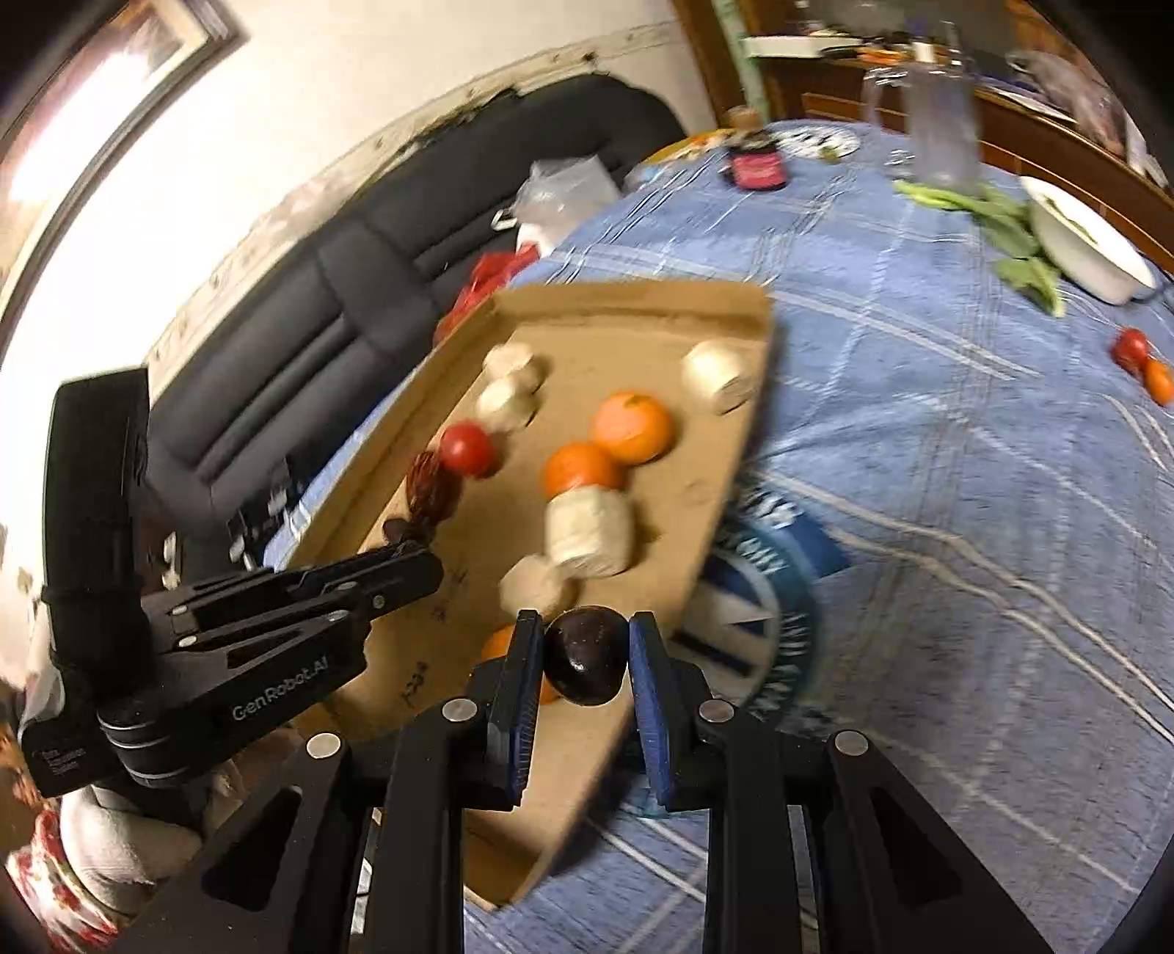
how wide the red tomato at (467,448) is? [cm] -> 2.8 cm.
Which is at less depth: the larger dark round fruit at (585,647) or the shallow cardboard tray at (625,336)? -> The larger dark round fruit.
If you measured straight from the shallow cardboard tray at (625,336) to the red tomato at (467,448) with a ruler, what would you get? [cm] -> 12.5 cm.
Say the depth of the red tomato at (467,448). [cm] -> 23.1 cm.
